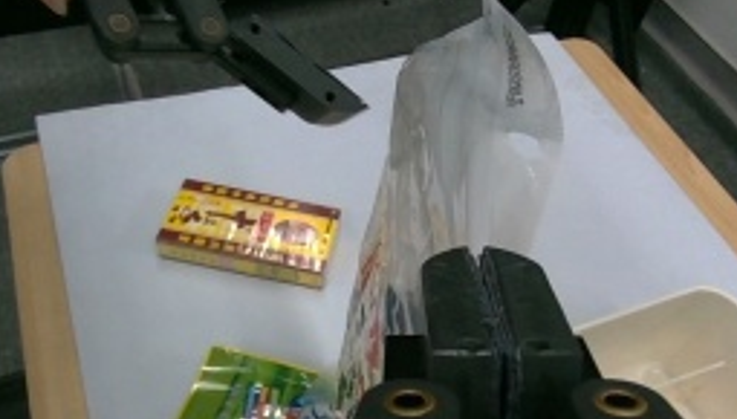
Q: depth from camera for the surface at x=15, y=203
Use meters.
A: 0.516
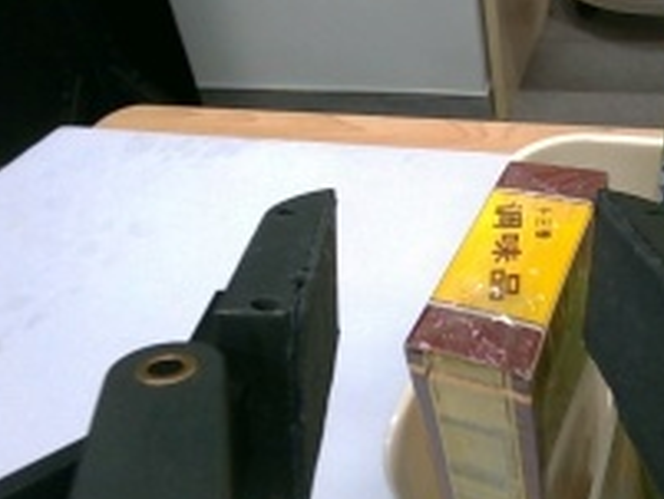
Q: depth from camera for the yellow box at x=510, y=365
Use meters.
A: 0.122
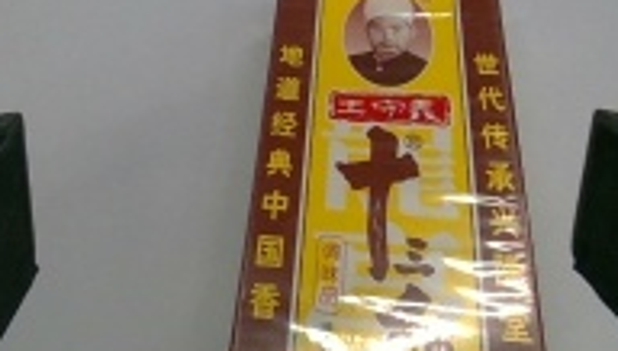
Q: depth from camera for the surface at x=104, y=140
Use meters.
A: 0.191
